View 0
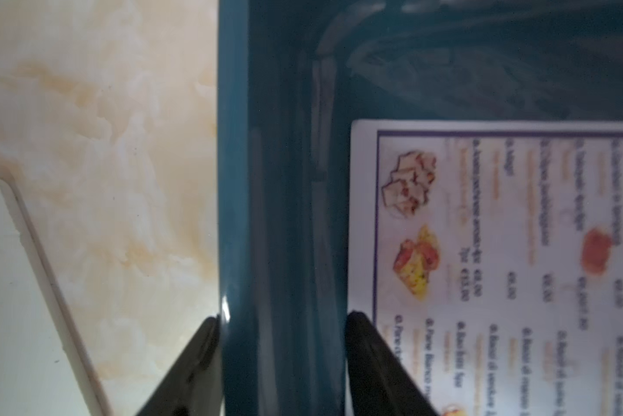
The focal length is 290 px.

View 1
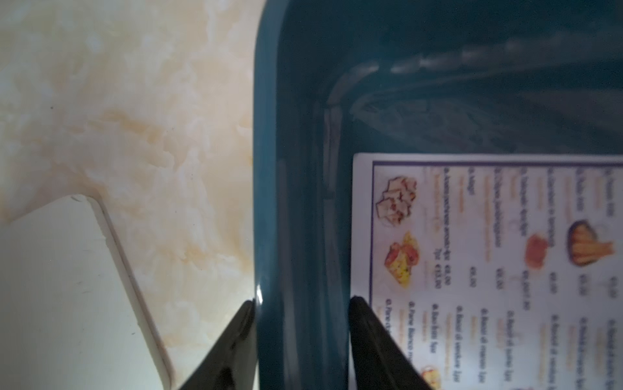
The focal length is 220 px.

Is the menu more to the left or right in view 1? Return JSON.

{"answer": "right"}

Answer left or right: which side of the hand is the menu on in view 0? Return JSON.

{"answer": "right"}

